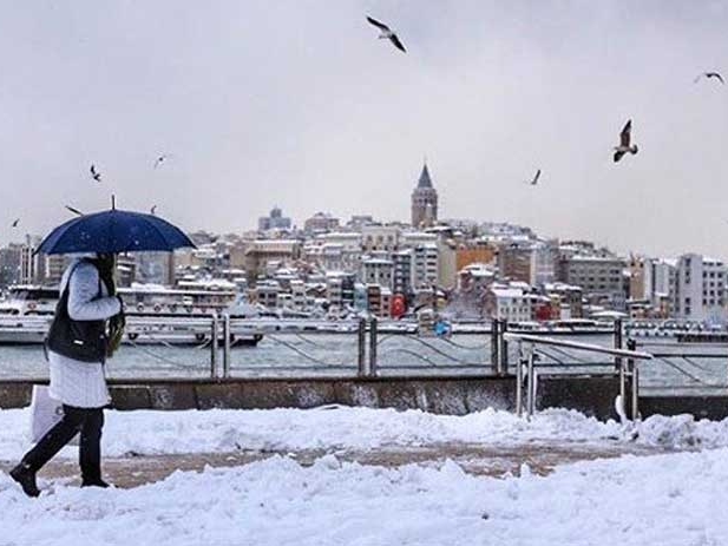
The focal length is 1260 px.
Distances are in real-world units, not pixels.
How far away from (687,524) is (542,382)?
6.92 meters

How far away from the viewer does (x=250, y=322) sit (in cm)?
1459

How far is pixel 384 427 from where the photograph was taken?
10.7 m

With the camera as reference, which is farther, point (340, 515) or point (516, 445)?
point (516, 445)

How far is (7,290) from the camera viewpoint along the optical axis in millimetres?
59107

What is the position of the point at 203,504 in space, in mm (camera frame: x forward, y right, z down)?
(6472, -827, 1192)

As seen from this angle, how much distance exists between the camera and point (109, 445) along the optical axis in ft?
30.7

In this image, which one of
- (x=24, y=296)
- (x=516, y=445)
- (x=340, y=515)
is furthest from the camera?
(x=24, y=296)

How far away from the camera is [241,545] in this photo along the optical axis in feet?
18.6

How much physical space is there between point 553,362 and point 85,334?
8.69 metres

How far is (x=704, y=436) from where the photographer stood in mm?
10517

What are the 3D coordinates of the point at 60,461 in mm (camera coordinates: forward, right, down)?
(8802, -2129, 1326)

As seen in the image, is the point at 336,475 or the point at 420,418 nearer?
the point at 336,475

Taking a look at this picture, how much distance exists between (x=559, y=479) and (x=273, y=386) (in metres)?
5.57

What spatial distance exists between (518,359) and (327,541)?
6.40 meters

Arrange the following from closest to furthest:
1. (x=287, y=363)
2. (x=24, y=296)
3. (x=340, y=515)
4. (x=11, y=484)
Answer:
(x=340, y=515) → (x=11, y=484) → (x=287, y=363) → (x=24, y=296)

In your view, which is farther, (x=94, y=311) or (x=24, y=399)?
(x=24, y=399)

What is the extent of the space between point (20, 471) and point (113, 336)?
0.92 meters

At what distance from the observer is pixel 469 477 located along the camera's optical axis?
25.0ft

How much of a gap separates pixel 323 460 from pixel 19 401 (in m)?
5.23

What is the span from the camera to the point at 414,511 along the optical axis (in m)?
6.38

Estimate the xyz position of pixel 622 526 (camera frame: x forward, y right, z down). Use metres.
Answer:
(6.09, 1.25, 1.22)

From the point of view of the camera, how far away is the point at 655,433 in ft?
34.6
